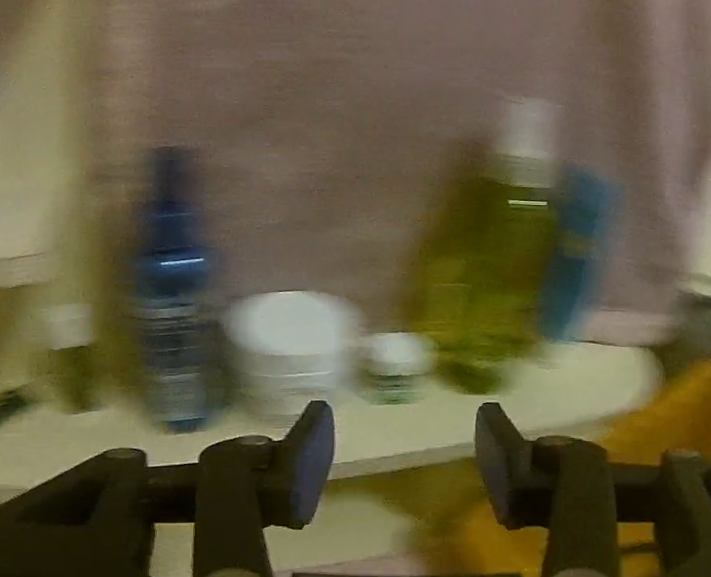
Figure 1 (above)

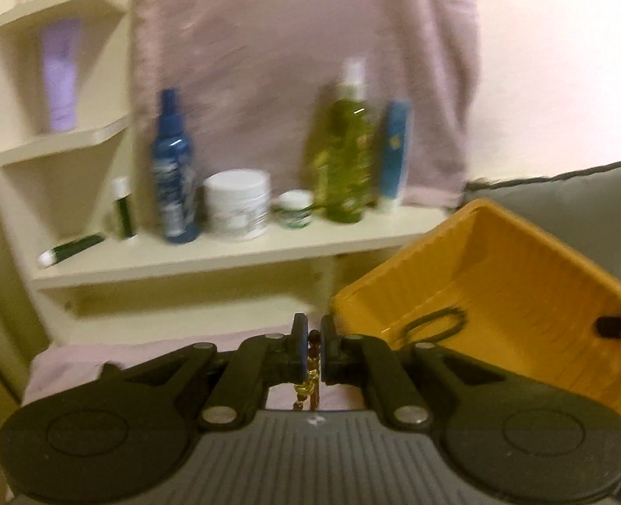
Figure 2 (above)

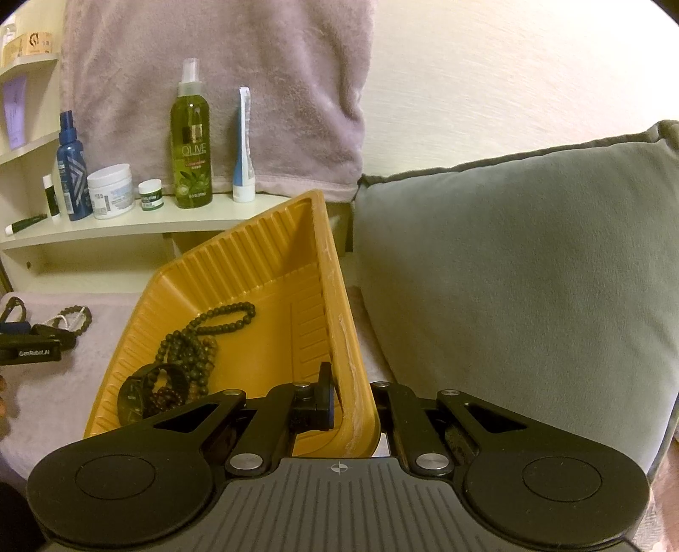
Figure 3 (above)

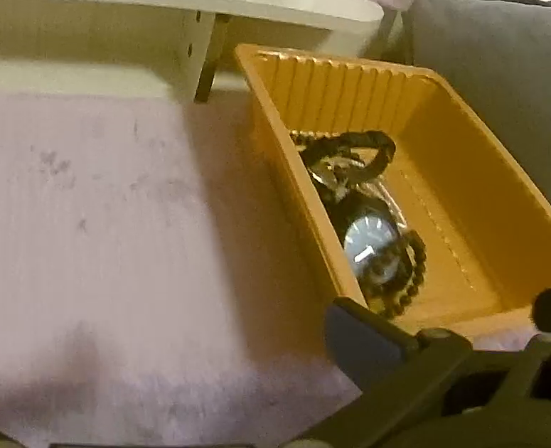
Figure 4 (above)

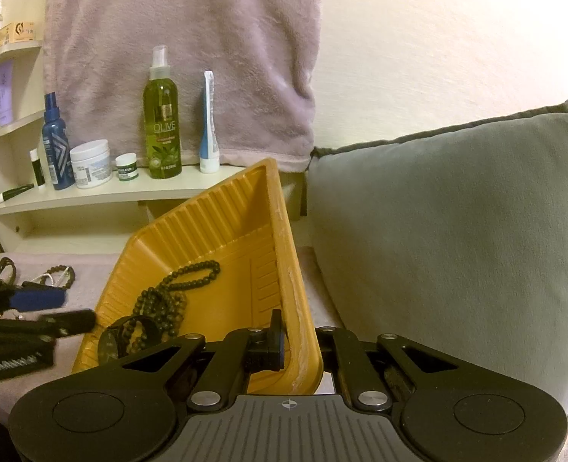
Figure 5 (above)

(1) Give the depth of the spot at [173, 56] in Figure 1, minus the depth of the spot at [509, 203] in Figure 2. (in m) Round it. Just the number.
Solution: -0.12
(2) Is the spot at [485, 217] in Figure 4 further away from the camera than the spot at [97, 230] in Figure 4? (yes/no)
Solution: Yes
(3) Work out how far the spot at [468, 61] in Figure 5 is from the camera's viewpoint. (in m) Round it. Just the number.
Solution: 0.36
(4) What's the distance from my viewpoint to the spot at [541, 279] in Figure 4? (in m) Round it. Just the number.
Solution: 0.35
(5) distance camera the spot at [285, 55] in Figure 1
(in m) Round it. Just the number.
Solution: 0.28
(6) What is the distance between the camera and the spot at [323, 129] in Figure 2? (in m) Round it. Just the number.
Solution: 0.35
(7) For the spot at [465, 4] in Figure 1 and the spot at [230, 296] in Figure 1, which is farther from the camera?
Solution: spot at [230, 296] in Figure 1
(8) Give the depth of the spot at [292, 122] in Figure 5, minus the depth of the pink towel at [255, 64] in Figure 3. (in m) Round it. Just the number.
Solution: 0.09
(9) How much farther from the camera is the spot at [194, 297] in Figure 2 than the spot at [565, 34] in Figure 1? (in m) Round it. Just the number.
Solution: 0.09
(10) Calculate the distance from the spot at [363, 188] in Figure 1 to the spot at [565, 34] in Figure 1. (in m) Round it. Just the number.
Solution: 0.15
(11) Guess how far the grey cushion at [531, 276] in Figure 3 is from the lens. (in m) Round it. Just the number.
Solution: 0.18
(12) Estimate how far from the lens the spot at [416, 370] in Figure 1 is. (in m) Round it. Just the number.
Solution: 0.34
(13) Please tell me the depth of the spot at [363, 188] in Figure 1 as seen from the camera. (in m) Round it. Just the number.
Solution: 0.32
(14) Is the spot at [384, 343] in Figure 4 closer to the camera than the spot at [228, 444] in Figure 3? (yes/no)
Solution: No
